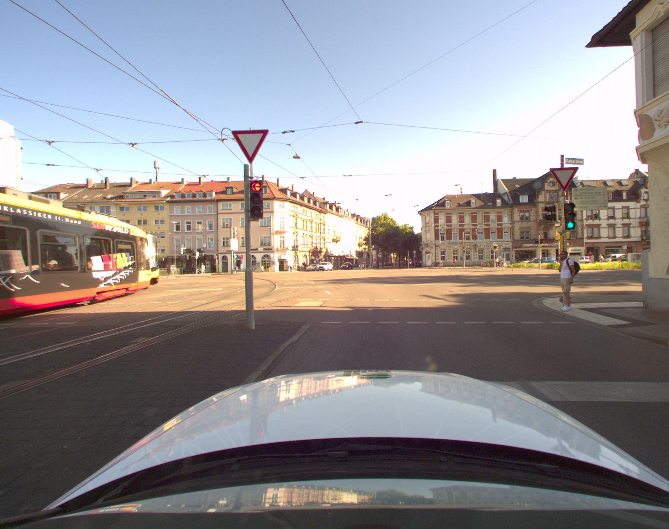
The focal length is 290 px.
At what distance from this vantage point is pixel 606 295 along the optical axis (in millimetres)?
9528

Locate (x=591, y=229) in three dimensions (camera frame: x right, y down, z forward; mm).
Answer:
(50005, -6572, 52145)

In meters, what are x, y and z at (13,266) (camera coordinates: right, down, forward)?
(-8.16, 0.04, 8.42)

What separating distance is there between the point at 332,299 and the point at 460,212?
5198cm

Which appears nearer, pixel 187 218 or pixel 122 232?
pixel 122 232

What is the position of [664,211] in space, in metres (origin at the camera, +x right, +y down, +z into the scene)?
(8.06, -1.27, 6.36)

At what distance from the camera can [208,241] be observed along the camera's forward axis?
201 ft

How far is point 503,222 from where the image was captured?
54028 mm

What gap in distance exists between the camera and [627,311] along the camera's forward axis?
22.3 feet

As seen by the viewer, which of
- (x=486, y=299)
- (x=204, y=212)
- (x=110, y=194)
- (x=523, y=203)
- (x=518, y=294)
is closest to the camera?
(x=486, y=299)

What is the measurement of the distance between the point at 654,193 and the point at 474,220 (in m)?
52.4

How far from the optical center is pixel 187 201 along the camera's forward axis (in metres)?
61.1

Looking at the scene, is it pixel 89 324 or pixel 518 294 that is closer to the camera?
pixel 89 324

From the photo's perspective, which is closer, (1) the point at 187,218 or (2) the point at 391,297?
(2) the point at 391,297

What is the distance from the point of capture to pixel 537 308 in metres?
8.33

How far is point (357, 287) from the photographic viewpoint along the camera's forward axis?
15.5 m

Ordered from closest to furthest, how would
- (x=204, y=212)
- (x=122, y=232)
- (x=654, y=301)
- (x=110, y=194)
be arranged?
(x=654, y=301), (x=122, y=232), (x=204, y=212), (x=110, y=194)

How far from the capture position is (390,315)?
7625 millimetres

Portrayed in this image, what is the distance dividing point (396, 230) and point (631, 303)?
6126cm

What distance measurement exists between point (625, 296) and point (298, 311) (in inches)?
433

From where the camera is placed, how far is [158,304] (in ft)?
37.3

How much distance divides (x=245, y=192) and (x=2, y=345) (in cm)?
507

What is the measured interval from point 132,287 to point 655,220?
788 inches
